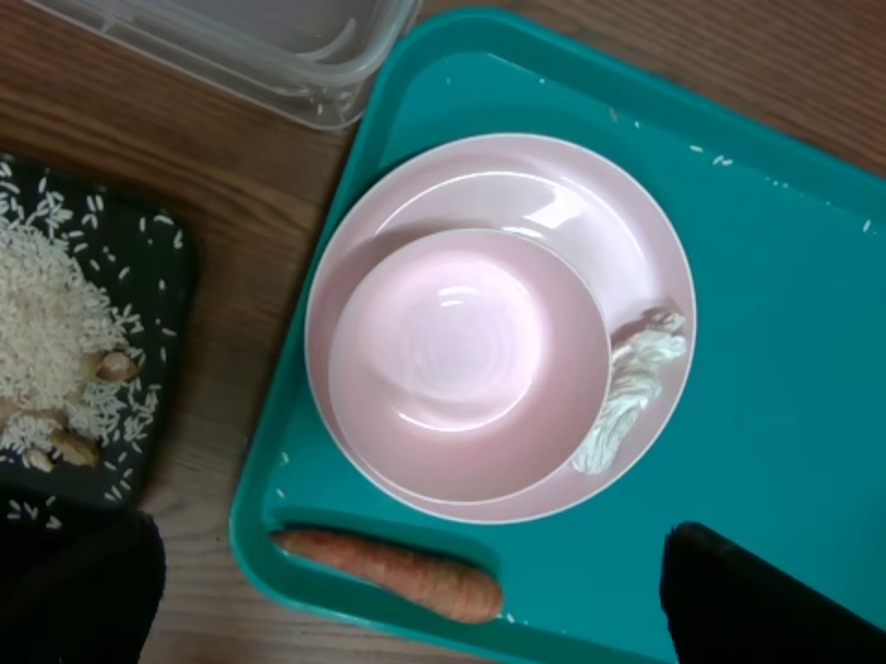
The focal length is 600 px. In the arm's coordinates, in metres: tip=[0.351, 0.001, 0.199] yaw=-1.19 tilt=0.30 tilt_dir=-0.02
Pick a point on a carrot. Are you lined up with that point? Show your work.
Carrot: at (447, 587)
Going straight down, the gripper lands at: (364, 333)
Error right in the picture ≈ 0.040 m
Error up in the picture ≈ -0.130 m
Picture right, in the arm's axes = (cos(yaw), sin(yaw)) = (cos(-1.19), sin(-1.19)) = (0.372, -0.928)
Picture up, in the arm's axes = (-sin(yaw), cos(yaw)) = (0.928, 0.372)
Move = error right × picture right + error up × picture up = 0.040 × (0.372, -0.928) + (-0.130) × (0.928, 0.372) = (-0.106, -0.085) m
Goal = tip + move = (0.351, 0.001) + (-0.106, -0.085) = (0.245, -0.084) m
Distance to move = √((-0.106)² + (-0.085)²) = 0.136 m
Lined up (within 0.02 m)? 0.136 ≥ 0.02, so no
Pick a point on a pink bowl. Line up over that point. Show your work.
Pink bowl: at (469, 377)
Going straight down, the gripper lands at: (364, 333)
Error right in the picture ≈ 0.051 m
Error up in the picture ≈ -0.023 m
Picture right, in the arm's axes = (cos(yaw), sin(yaw)) = (cos(-1.19), sin(-1.19)) = (0.372, -0.928)
Picture up, in the arm's axes = (-sin(yaw), cos(yaw)) = (0.928, 0.372)
Move = error right × picture right + error up × picture up = 0.051 × (0.372, -0.928) + (-0.023) × (0.928, 0.372) = (-0.002, -0.056) m
Goal = tip + move = (0.351, 0.001) + (-0.002, -0.056) = (0.349, -0.055) m
Distance to move = √((-0.002)² + (-0.056)²) = 0.056 m
Lined up already (within 0.02 m)? 0.056 ≥ 0.02, so no
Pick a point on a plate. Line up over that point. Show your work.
Plate: at (526, 185)
Going straight down, the gripper lands at: (364, 333)
Error right in the picture ≈ 0.075 m
Error up in the picture ≈ 0.069 m
Picture right, in the arm's axes = (cos(yaw), sin(yaw)) = (cos(-1.19), sin(-1.19)) = (0.372, -0.928)
Picture up, in the arm's axes = (-sin(yaw), cos(yaw)) = (0.928, 0.372)
Move = error right × picture right + error up × picture up = 0.075 × (0.372, -0.928) + 0.069 × (0.928, 0.372) = (0.092, -0.044) m
Goal = tip + move = (0.351, 0.001) + (0.092, -0.044) = (0.443, -0.043) m
Distance to move = √(0.092² + (-0.044)²) = 0.102 m
Lined up already (within 0.02 m)? 0.102 ≥ 0.02, so no
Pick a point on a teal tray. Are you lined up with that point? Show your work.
Teal tray: at (826, 452)
Going straight down, the gripper lands at: (364, 333)
Error right in the picture ≈ 0.258 m
Error up in the picture ≈ -0.073 m
Picture right, in the arm's axes = (cos(yaw), sin(yaw)) = (cos(-1.19), sin(-1.19)) = (0.372, -0.928)
Picture up, in the arm's axes = (-sin(yaw), cos(yaw)) = (0.928, 0.372)
Move = error right × picture right + error up × picture up = 0.258 × (0.372, -0.928) + (-0.073) × (0.928, 0.372) = (0.028, -0.267) m
Goal = tip + move = (0.351, 0.001) + (0.028, -0.267) = (0.379, -0.266) m
Distance to move = √(0.028² + (-0.267)²) = 0.268 m
Lined up (within 0.02 m)? 0.268 ≥ 0.02, so no
